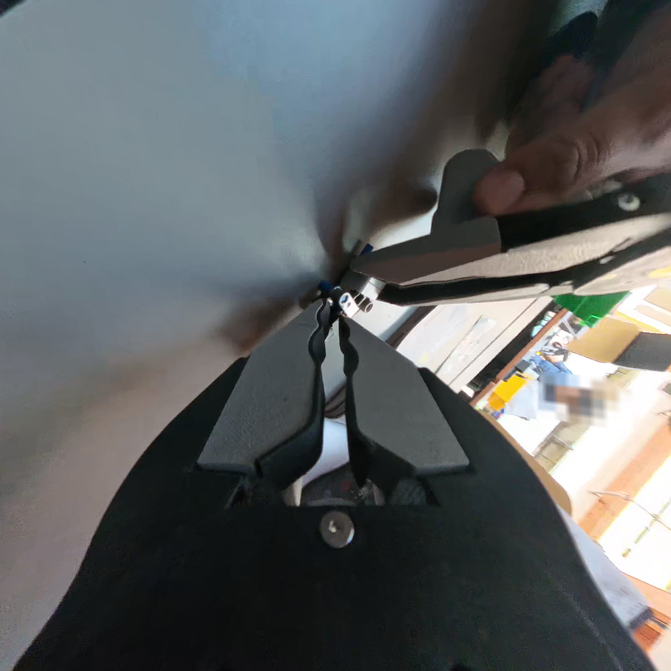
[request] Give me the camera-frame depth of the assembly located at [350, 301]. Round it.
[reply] Roughly 14 centimetres from the viewpoint.
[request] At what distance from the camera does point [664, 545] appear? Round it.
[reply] Depth: 363 centimetres.
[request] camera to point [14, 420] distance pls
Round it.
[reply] The depth is 9 centimetres.
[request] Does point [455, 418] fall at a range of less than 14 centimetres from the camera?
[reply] Yes.
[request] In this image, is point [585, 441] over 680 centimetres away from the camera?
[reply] No.
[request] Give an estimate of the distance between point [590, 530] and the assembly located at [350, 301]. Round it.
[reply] Estimated: 598 centimetres.
